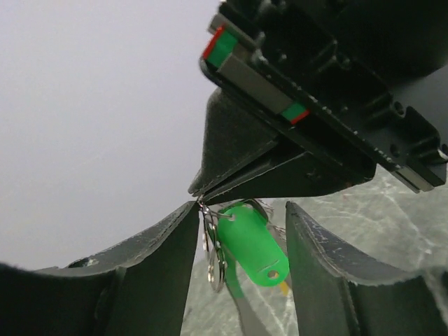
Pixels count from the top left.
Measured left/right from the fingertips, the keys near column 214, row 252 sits 13 mm to the left.
